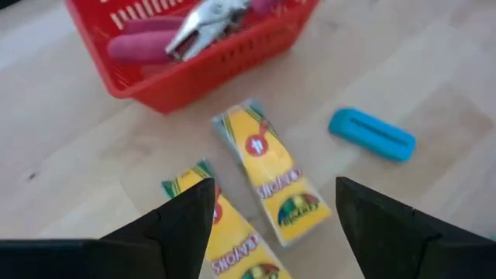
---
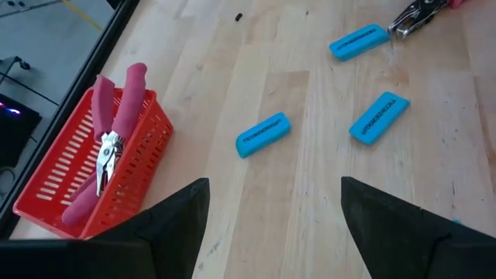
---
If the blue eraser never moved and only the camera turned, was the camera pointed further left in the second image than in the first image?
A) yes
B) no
B) no
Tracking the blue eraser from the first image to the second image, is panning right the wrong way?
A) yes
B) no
A) yes
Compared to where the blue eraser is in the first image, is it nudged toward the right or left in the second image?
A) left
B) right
A) left
